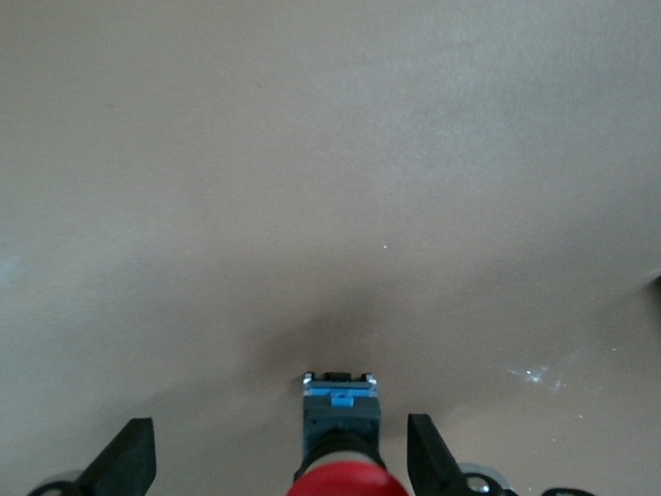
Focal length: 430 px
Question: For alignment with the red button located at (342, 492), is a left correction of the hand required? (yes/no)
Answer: no

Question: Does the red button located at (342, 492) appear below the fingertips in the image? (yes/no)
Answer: yes

